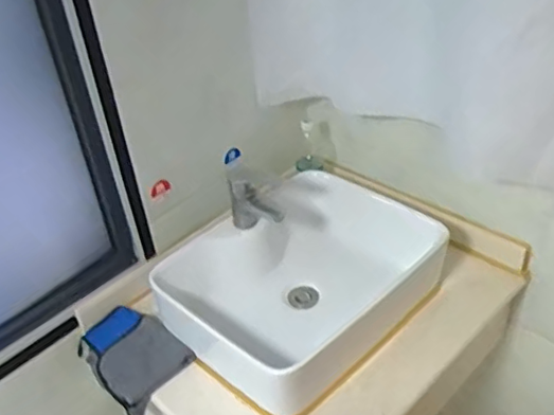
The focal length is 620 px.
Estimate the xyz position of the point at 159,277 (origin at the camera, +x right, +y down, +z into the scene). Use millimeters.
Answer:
(-234, 140, 1217)

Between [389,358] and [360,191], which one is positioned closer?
[389,358]

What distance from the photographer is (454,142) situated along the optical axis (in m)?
1.21

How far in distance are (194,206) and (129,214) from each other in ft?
0.54

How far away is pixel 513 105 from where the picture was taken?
1073mm

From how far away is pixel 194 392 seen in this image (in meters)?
1.15

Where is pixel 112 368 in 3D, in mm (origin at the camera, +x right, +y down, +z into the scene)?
(-324, 319, 1203)

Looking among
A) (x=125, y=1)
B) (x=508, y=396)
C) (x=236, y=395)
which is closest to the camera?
(x=236, y=395)

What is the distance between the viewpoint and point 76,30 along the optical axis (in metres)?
1.22

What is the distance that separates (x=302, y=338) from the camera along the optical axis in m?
1.27

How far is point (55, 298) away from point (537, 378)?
1.13 metres

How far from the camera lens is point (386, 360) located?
113.7 centimetres

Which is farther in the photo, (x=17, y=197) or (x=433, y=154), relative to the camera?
(x=17, y=197)

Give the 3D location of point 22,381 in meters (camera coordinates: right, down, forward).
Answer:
(-0.507, 0.348, 1.208)

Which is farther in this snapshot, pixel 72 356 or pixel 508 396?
pixel 508 396

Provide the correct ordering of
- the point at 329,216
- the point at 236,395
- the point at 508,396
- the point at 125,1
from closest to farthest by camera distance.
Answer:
the point at 236,395 < the point at 125,1 < the point at 329,216 < the point at 508,396

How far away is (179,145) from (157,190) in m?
0.14

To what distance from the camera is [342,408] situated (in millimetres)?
1049

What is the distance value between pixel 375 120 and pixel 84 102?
2.114 feet

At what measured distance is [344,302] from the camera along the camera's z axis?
1.29 meters

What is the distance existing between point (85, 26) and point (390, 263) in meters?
0.78

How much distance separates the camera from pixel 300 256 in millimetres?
1357

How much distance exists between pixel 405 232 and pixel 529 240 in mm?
268
